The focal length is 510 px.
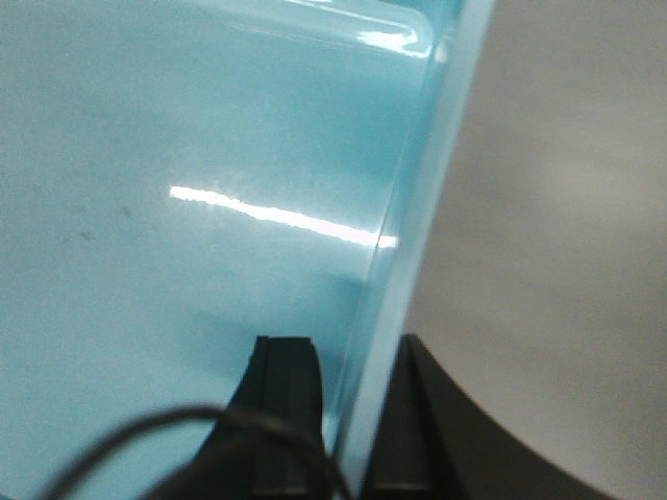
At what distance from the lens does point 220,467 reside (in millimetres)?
72

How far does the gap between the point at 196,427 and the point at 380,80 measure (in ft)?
0.501

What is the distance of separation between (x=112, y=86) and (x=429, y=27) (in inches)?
4.90

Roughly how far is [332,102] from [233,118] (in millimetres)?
38

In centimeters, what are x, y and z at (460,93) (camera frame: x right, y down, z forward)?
(3.6, -4.0, 14.7)

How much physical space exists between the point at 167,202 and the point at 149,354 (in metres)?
0.058

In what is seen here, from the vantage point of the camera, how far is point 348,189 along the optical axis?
19.8 centimetres

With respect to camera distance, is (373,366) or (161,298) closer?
(373,366)

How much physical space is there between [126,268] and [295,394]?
0.126m

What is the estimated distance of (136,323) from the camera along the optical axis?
0.642 ft

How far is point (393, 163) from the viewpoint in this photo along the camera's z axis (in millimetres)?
203

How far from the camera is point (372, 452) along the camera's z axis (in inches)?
3.17

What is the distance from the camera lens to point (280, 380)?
9.6cm

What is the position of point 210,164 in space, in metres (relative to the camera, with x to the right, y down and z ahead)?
(-0.046, -0.026, 0.193)

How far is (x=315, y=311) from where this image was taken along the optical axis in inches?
7.77

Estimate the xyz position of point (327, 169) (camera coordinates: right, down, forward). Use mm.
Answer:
(-2, -25, 198)

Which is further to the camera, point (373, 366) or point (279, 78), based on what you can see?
point (279, 78)

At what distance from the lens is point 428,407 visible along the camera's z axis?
0.274 feet

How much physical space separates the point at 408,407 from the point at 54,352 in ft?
0.524

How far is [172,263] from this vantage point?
19.5 cm
